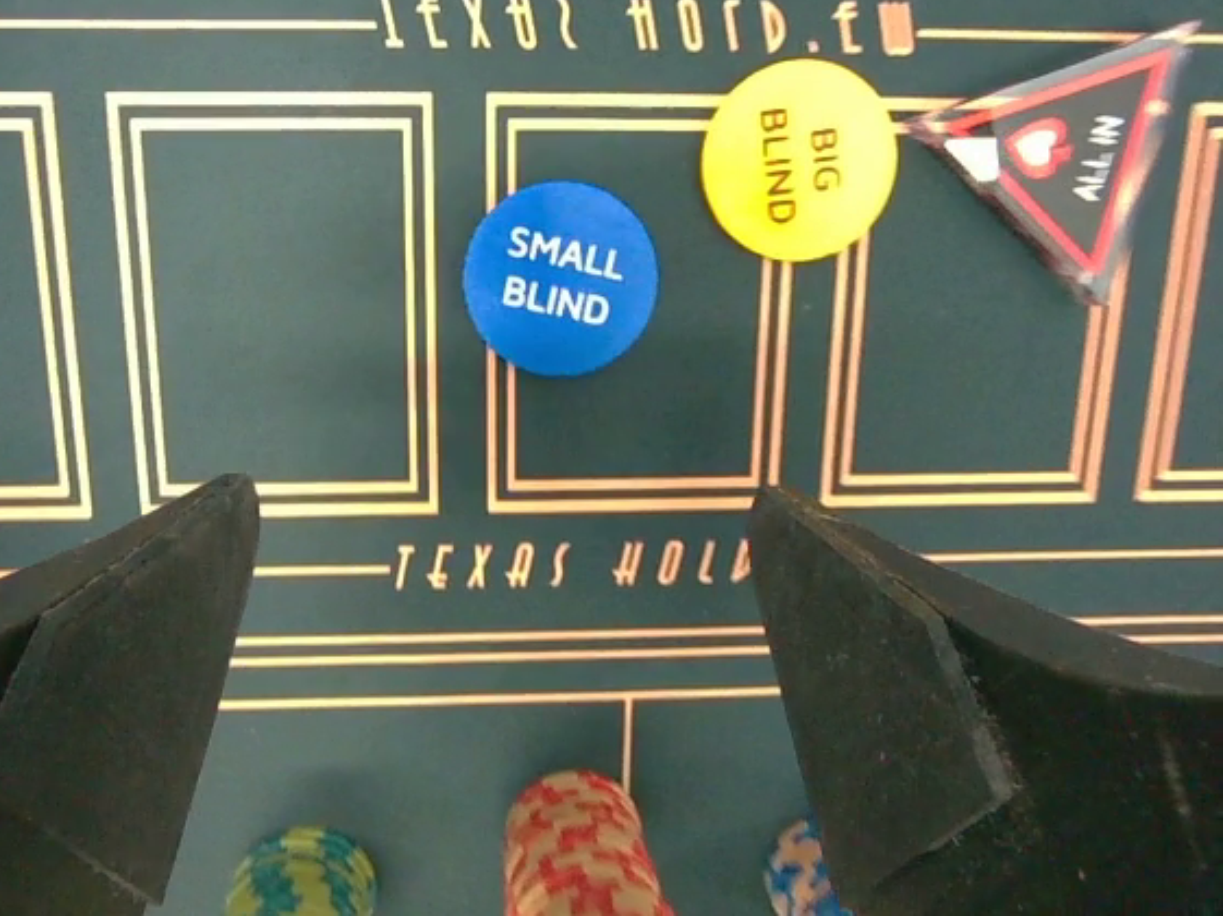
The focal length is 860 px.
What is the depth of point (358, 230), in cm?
21.5
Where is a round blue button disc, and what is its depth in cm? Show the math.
Position in the image: (561, 260)
Opposite edges: (561, 182), (561, 376)
Span in the image = 376 - 182 = 194 px
Physical span ~ 4.8 cm
Depth = focal length * physical span / span in the image = 860 * 4.8 / 194 = 21.3 cm
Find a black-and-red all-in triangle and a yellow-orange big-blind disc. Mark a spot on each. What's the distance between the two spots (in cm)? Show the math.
Black-and-red all-in triangle: at (1056, 147), depth ~ 21.2 cm
Yellow-orange big-blind disc: at (798, 164), depth ~ 21.3 cm
Offset across the image ~ 6.5 cm
Depth offset = 21.3 - 21.2 = 0.1 cm
Straight-line distance = sqrt(offset across the image**2 + depth offset**2) = sqrt(6.5**2 + 0.1**2) = 6.5 cm
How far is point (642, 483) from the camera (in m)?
0.231
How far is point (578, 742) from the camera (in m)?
0.246
